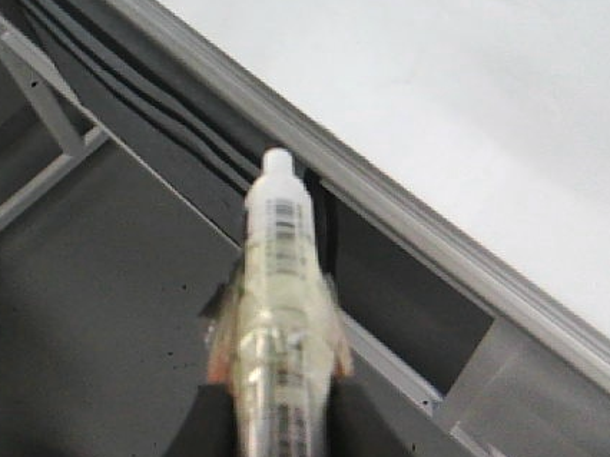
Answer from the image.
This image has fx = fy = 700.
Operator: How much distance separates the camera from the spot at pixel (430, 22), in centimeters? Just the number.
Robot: 27.4
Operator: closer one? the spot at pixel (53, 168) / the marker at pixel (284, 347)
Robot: marker at pixel (284, 347)
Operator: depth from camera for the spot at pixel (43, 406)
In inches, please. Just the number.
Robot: 44.6
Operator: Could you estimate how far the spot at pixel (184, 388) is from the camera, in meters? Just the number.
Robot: 1.129
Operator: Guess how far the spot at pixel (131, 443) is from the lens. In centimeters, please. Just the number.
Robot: 110.0
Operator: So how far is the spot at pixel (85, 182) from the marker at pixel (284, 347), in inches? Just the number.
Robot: 49.4
